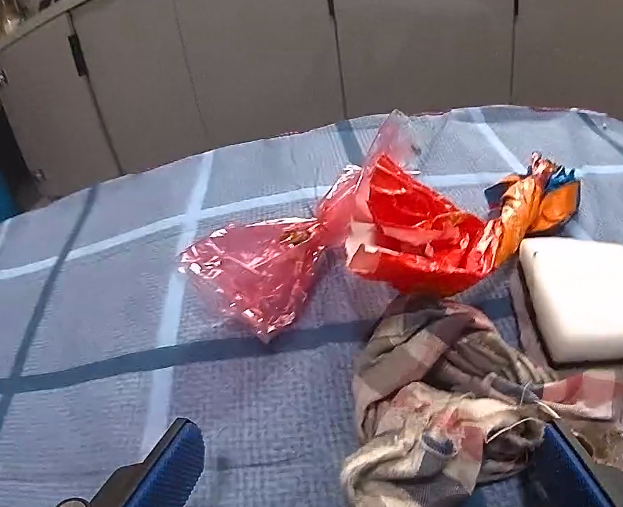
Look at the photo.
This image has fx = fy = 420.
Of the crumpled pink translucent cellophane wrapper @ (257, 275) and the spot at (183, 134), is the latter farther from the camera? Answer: Yes
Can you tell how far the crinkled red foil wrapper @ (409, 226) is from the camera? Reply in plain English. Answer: About 14.6 cm from the camera.
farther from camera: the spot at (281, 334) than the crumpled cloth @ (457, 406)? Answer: Yes
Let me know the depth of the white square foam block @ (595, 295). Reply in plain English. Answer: About 12.4 cm.
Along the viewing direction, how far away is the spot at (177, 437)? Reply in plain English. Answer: The spot at (177, 437) sits about 10.3 cm away.
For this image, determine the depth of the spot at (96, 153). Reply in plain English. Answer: Its depth is about 136.3 cm.
